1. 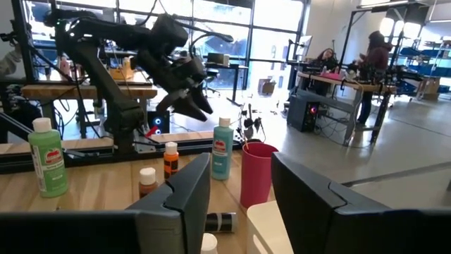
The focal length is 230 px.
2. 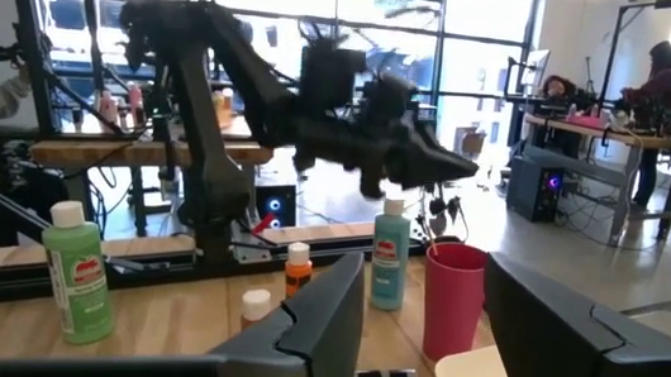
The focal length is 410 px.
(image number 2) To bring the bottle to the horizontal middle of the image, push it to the right.
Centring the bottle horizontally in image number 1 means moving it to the right.
